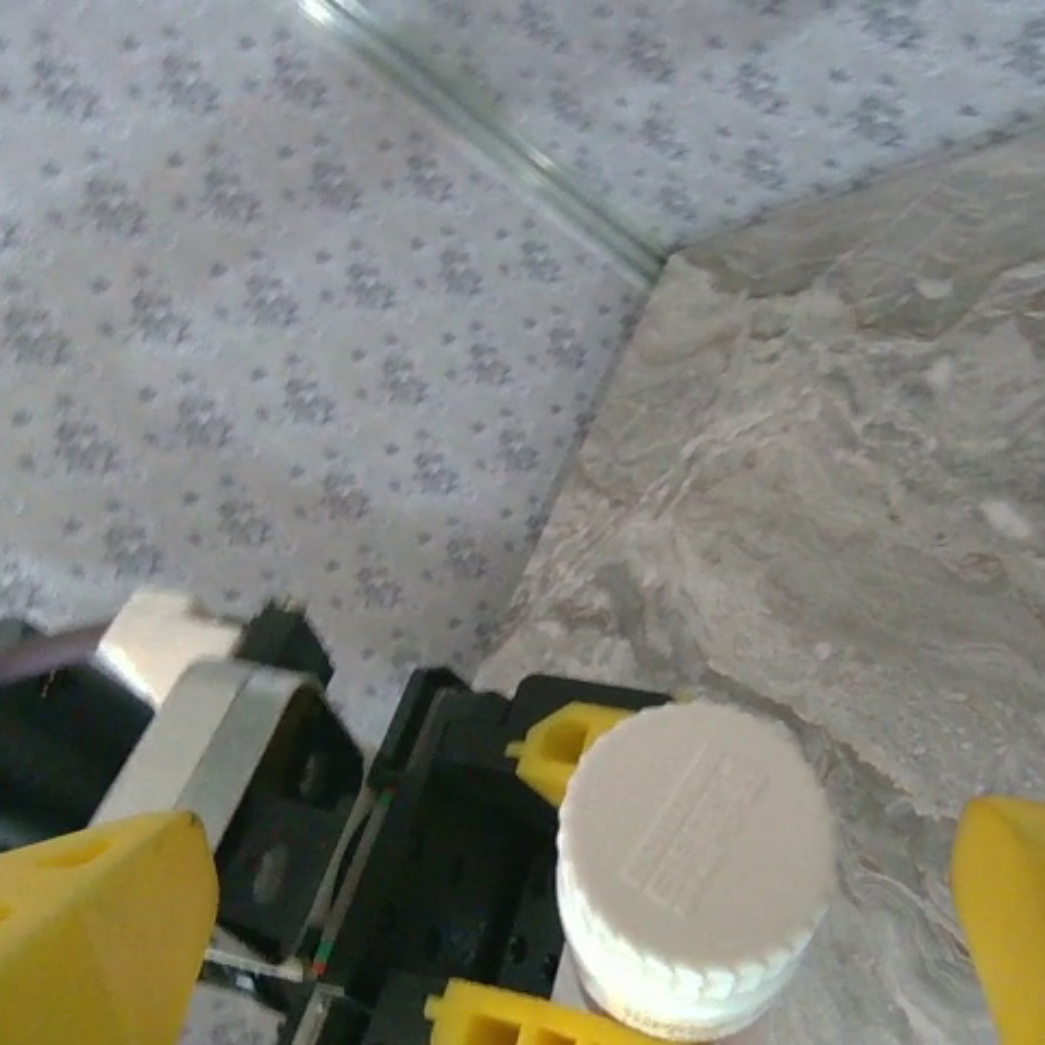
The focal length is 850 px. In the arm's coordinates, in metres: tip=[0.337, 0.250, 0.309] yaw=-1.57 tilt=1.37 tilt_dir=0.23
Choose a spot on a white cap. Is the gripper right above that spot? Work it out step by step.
White cap: pixel (693, 843)
Going straight down, the gripper lands at: (830, 942)
Offset right in the picture ≈ -0.012 m
Offset up in the picture ≈ 0.015 m
Picture right, in the arm's axes = (cos(yaw), sin(yaw)) = (cos(-1.57), sin(-1.57)) = (0.001, -1.000)
Picture up, in the arm's axes = (-sin(yaw), cos(yaw)) = (1.000, 0.001)
Move = offset right × picture right + offset up × picture up = -0.012 × (0.001, -1.000) + 0.015 × (1.000, 0.001) = (0.015, 0.012) m
New position = tip + move = (0.337, 0.250) + (0.015, 0.012) = (0.352, 0.262) m
Distance to move = √(0.015² + 0.012²) = 0.019 m
Lined up (within 0.02 m)? 0.019 < 0.02, so yes
